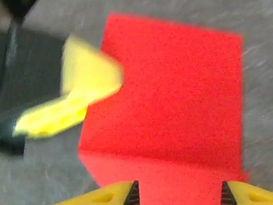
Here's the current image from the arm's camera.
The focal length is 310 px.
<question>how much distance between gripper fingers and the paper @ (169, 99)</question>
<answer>approx. 3.9 inches</answer>
